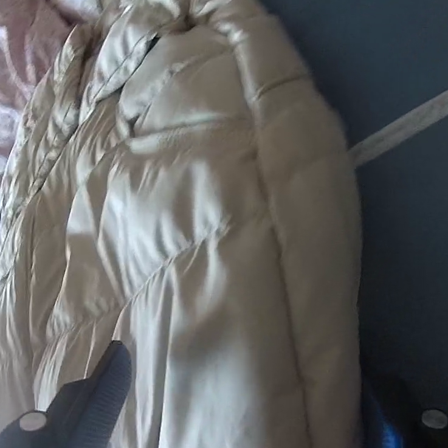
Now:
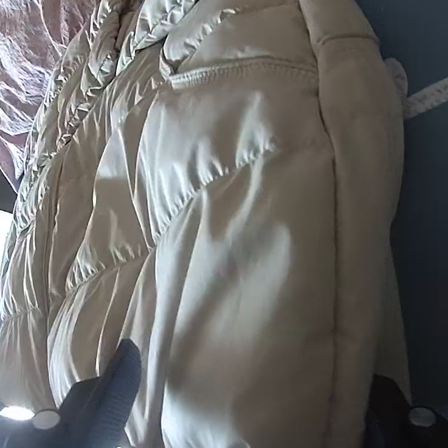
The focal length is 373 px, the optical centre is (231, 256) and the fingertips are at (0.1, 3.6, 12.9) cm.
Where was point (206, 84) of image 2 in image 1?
[161, 153]
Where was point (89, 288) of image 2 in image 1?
[68, 340]
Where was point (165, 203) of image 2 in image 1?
[138, 267]
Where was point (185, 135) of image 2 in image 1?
[149, 208]
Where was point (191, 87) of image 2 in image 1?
[148, 154]
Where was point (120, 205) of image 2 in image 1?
[91, 260]
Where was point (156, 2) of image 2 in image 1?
[110, 54]
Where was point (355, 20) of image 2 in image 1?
[290, 68]
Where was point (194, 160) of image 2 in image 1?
[159, 233]
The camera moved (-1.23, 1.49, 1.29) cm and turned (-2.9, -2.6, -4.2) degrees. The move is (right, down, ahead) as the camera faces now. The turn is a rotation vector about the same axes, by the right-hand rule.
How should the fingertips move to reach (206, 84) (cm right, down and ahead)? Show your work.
Same point in image 1: (161, 153)
Lens distortion: too large to triangulate
Depth ≈ 13.9 cm
Right of the camera ≈ -1.0 cm
Down from the camera ≈ -6.9 cm
From the fingertips = (right, down, depth) - fingertips = (-1.0, -6.9, 13.9) - (0.1, 3.6, 12.9) = (-1.1, -10.5, 1.0) cm
Between the fingers? no
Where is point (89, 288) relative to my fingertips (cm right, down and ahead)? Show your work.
Same point in image 1: (68, 340)
Lens distortion: too large to triangulate
Depth ≈ 20.9 cm
Right of the camera ≈ -8.5 cm
Down from the camera ≈ 1.9 cm
From the fingertips = (right, down, depth) - fingertips = (-8.5, 1.9, 20.9) - (0.1, 3.6, 12.9) = (-8.6, -1.7, 8.0) cm
Between the fingers? no
